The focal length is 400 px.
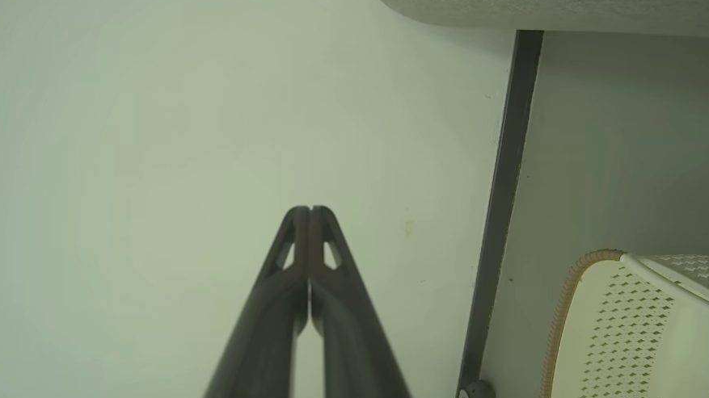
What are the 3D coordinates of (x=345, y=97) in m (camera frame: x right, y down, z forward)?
(-0.013, -0.158, 0.618)

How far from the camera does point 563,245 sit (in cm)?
66.0

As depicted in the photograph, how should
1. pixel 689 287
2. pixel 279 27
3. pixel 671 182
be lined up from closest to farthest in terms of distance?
1. pixel 689 287
2. pixel 671 182
3. pixel 279 27

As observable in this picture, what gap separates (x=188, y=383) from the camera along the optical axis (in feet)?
2.58

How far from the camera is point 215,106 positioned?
57.7cm

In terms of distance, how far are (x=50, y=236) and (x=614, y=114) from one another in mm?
841

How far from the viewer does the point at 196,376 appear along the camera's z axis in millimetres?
783

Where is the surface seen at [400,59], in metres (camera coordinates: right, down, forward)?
(0.070, -0.213, 0.613)

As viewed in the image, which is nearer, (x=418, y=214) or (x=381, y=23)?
(x=381, y=23)

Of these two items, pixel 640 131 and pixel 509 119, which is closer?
pixel 640 131

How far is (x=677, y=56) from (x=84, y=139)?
2.488 ft

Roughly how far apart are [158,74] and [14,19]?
0.598ft

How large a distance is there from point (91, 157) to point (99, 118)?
6.1 cm

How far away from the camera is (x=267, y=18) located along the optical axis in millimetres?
543

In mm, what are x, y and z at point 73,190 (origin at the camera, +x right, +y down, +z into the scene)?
(-424, -14, 570)

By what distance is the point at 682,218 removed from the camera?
1.543 ft

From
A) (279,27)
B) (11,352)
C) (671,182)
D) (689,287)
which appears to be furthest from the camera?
(11,352)

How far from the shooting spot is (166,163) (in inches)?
23.31

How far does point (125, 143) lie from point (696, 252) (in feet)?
2.44

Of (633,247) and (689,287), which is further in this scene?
(633,247)

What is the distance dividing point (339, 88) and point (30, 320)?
0.65m

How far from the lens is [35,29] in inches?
18.68

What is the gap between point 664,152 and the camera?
0.48m
